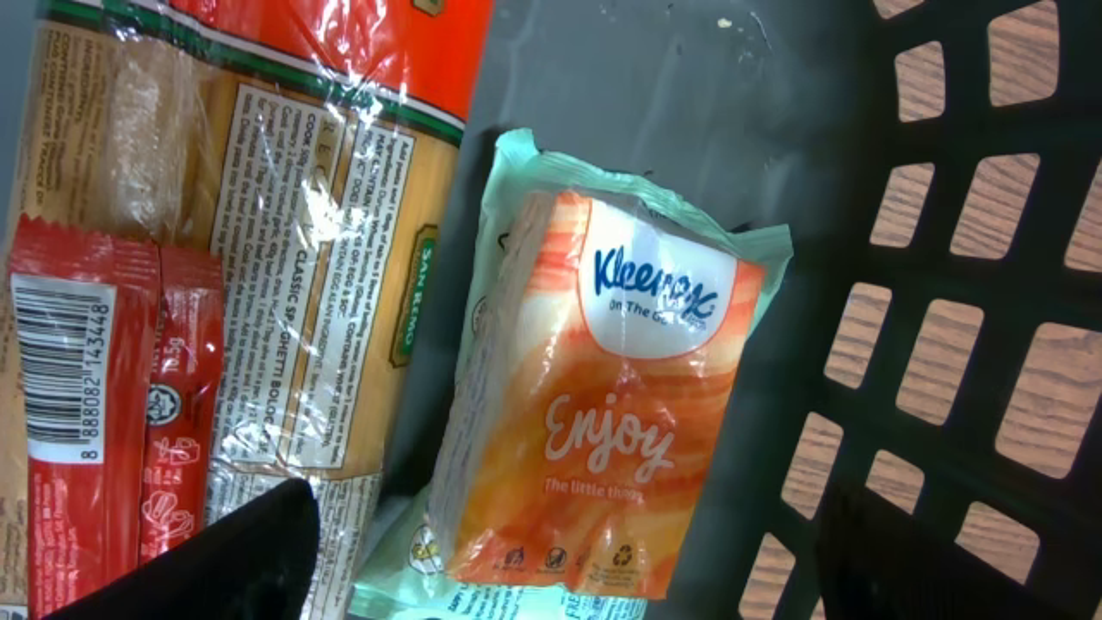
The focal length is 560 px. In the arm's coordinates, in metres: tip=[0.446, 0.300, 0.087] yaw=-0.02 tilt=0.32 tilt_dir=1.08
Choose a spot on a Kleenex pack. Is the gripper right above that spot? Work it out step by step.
Kleenex pack: pixel (603, 396)
Spot straight below the gripper: (538, 479)
Error right in the image ≈ 0.013 m
Error up in the image ≈ 0.014 m
Image right, in the arm's axes = (cos(yaw), sin(yaw)) = (cos(-0.02), sin(-0.02)) = (1.000, -0.020)
Image up, in the arm's axes = (-sin(yaw), cos(yaw)) = (0.020, 1.000)
Move = error right · image right + error up · image up = 0.013 · (1.000, -0.020) + 0.014 · (0.020, 1.000) = (0.013, 0.014) m
Target = tip + move = (0.446, 0.300) + (0.013, 0.014) = (0.459, 0.314) m
Distance to move = √(0.013² + 0.014²) = 0.019 m
Lined up (within 0.02 m)? 0.019 < 0.02, so yes
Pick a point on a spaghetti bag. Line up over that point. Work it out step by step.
Spaghetti bag: pixel (310, 224)
Spot straight below the gripper: (538, 479)
Error right in the image ≈ -0.044 m
Error up in the image ≈ 0.047 m
Image right, in the arm's axes = (cos(yaw), sin(yaw)) = (cos(-0.02), sin(-0.02)) = (1.000, -0.020)
Image up, in the arm's axes = (-sin(yaw), cos(yaw)) = (0.020, 1.000)
Move = error right · image right + error up · image up = -0.044 · (1.000, -0.020) + 0.047 · (0.020, 1.000) = (-0.043, 0.048) m
Target = tip + move = (0.446, 0.300) + (-0.043, 0.048) = (0.403, 0.348) m
Distance to move = √((-0.043)² + 0.048²) = 0.064 m
Already lined up (within 0.02 m)? 0.064 ≥ 0.02, so no
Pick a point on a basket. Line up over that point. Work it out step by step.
Basket: pixel (965, 259)
Spot straight below the gripper: (538, 479)
Error right in the image ≈ 0.094 m
Error up in the image ≈ 0.041 m
Image right, in the arm's axes = (cos(yaw), sin(yaw)) = (cos(-0.02), sin(-0.02)) = (1.000, -0.020)
Image up, in the arm's axes = (-sin(yaw), cos(yaw)) = (0.020, 1.000)
Move = error right · image right + error up · image up = 0.094 · (1.000, -0.020) + 0.041 · (0.020, 1.000) = (0.095, 0.039) m
Target = tip + move = (0.446, 0.300) + (0.095, 0.039) = (0.541, 0.339) m
Distance to move = √(0.095² + 0.039²) = 0.103 m
Already lined up (within 0.02 m)? 0.103 ≥ 0.02, so no
